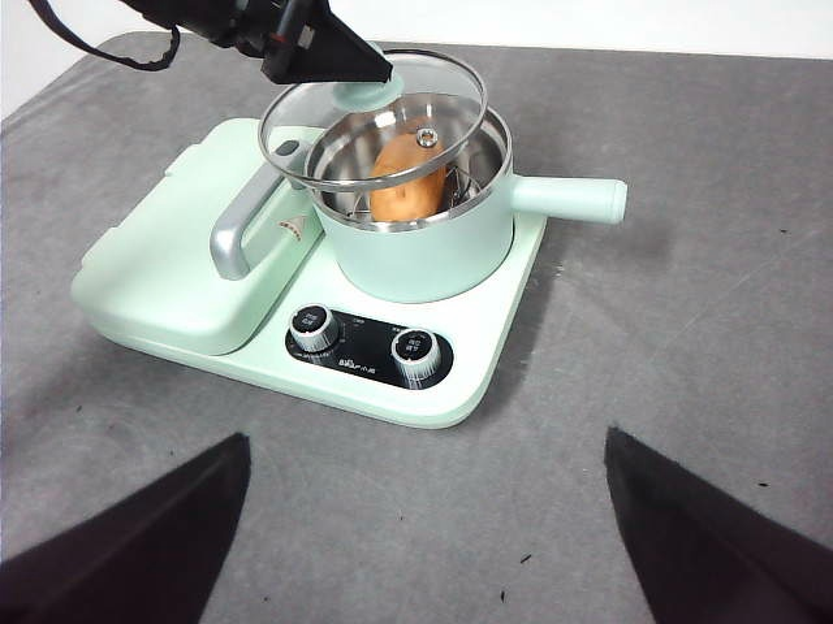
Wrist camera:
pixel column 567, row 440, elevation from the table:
0 mm.
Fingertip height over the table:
290 mm.
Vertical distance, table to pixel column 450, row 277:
78 mm.
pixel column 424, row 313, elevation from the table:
55 mm.
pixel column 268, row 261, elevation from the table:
86 mm.
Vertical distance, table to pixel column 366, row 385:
54 mm.
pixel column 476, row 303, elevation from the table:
55 mm.
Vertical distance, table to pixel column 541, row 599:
0 mm.
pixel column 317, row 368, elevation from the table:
55 mm.
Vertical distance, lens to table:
403 mm.
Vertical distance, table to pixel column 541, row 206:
108 mm.
